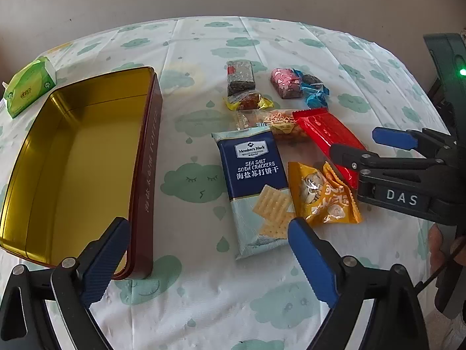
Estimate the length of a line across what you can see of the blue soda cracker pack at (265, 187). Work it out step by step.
Actual size ~ 5.4 cm
Edge pixels: (228, 195), (287, 183)
Size in the image = sqrt((287 - 228)**2 + (195 - 183)**2) = 60 px
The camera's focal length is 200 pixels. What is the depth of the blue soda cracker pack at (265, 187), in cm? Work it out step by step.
Depth = focal length * actual size / size in the image = 200 * 5.4 / 60 = 18.0 cm
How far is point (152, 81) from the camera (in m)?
0.213
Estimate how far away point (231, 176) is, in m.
0.179
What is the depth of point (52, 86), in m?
0.318
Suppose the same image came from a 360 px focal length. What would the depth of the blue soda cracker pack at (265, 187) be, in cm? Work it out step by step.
Depth = focal length * actual size / size in the image = 360 * 5.4 / 60 = 32.4 cm
